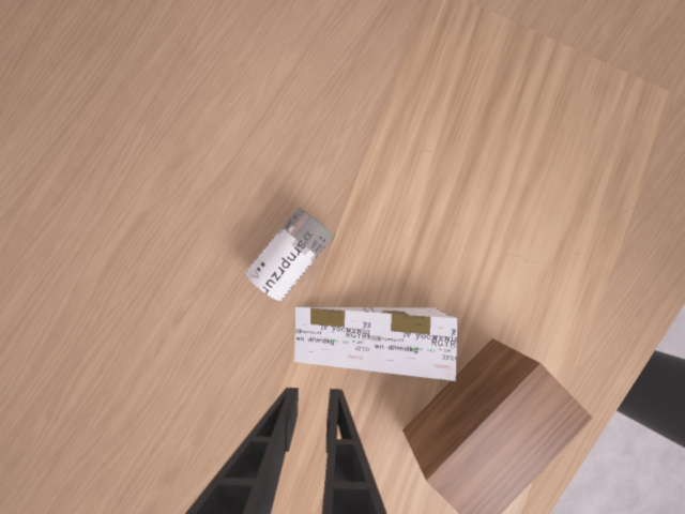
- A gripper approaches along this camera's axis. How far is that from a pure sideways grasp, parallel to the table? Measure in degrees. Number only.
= 86
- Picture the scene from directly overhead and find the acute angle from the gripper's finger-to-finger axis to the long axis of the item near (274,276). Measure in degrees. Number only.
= 52
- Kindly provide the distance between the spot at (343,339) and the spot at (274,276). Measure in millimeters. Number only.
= 71
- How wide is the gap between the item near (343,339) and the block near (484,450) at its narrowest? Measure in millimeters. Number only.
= 21
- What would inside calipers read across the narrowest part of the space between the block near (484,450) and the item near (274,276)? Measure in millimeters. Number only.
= 142
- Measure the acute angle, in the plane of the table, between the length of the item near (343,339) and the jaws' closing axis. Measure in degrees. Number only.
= 0
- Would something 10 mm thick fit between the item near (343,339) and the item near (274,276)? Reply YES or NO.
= YES
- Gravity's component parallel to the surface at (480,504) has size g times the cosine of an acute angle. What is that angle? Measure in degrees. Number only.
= 90
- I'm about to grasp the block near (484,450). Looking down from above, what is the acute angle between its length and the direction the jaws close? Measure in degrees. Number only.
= 46
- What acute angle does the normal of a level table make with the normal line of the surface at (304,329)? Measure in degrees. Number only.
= 20
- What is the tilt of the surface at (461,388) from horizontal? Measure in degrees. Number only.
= 90
